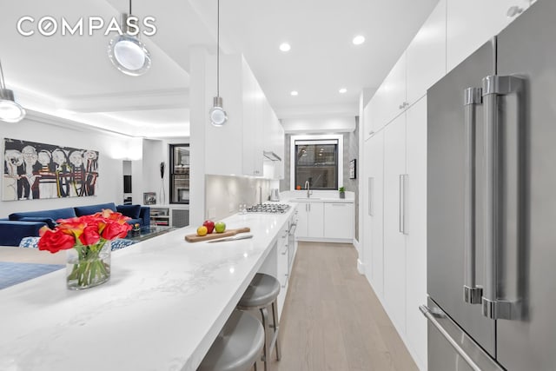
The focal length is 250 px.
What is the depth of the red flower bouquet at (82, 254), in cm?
93.3
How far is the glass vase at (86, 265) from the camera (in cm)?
94.0
